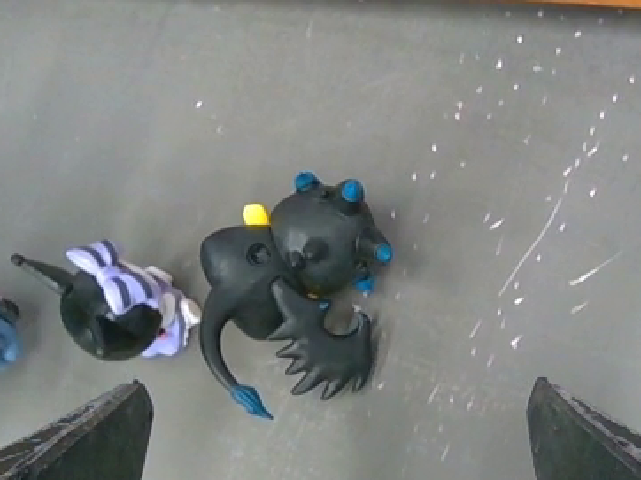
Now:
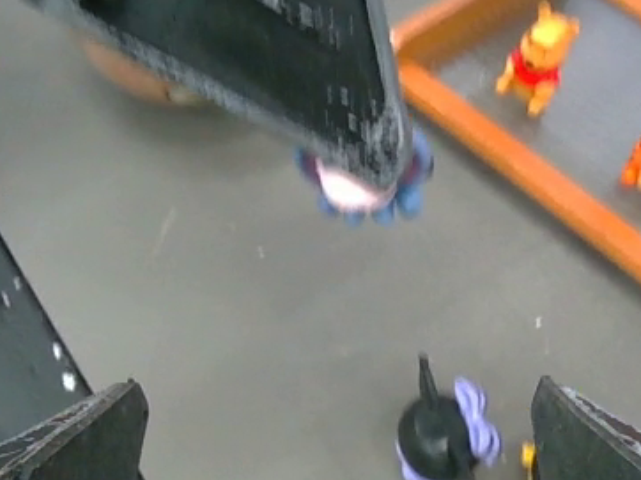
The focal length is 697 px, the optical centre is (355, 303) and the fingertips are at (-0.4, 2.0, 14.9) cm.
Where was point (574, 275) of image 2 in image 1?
[212, 22]
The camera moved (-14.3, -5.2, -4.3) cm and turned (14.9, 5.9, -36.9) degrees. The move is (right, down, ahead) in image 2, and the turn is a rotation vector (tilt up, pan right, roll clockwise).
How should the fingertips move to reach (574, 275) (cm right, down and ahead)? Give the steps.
Same point in image 1: (212, 22)
Lens distortion: small
With the camera's turn undone = (212, 22) rotated by (-14.9, -5.9, 36.9) degrees = (287, 155)
Disparity in x = 287 − 574 = -287 px
Pixels from centre = 287 − 355 = -68 px
Depth = (focal length × move right − pixels from centre × move ahead) ÷ disparity = (697 × (-14.3) − (-68) × (-4.3)) ÷ (-287) = (-9967.1 − 292.4) ÷ (-287) = -10259.5 ÷ (-287) = 35.7 cm
Right of the camera = (x − centre x) × depth ÷ focal length = (574 − 355) × 35.7 ÷ 697 = 11.2 cm
Down from the camera = (y − centre y) × depth ÷ focal length = (275 − 303) × 35.7 ÷ 697 = -1.4 cm
From the fingertips = (right, down, depth) − fingertips = (11.2, -1.4, 35.7) − (-0.4, 2.0, 14.9) = (11.6, -3.4, 20.8) cm
Is that point where the fingertips would close? no
